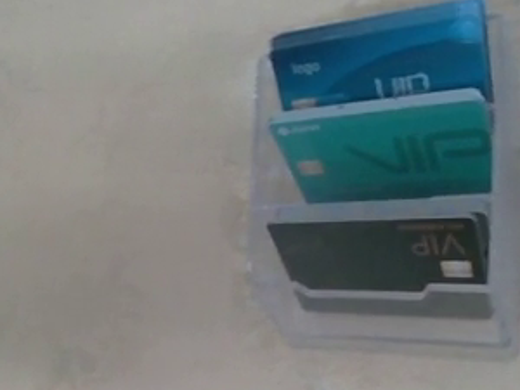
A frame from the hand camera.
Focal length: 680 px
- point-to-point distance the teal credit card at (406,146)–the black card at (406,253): 42 millimeters
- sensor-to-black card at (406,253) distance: 268 millimeters
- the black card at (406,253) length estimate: 84 millimeters
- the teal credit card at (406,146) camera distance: 267 millimeters
